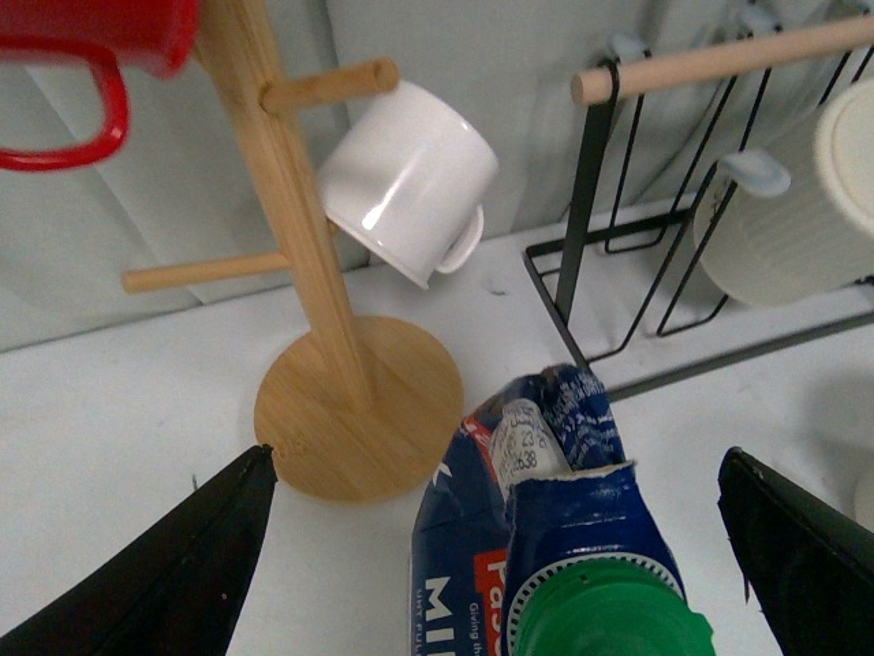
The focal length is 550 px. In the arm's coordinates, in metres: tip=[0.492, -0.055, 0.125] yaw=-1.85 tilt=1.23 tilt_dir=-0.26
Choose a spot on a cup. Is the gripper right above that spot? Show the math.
Cup: at (404, 181)
Where the gripper would land: (478, 562)
Gap right in the image ~ -0.025 m
Gap up in the image ~ 0.142 m
Image right, in the arm's axes = (cos(yaw), sin(yaw)) = (cos(-1.85), sin(-1.85)) = (-0.276, -0.961)
Image up, in the arm's axes = (-sin(yaw), cos(yaw)) = (0.961, -0.276)
Move = gap right * image right + gap up * image up = -0.025 * (-0.276, -0.961) + 0.142 * (0.961, -0.276) = (0.143, -0.015) m
New position = tip + move = (0.492, -0.055) + (0.143, -0.015) = (0.635, -0.070) m
Length of the move = sqrt(0.143**2 + (-0.015)**2) = 0.144 m
Lined up (within 0.02 m)? 0.144 >= 0.02, so no
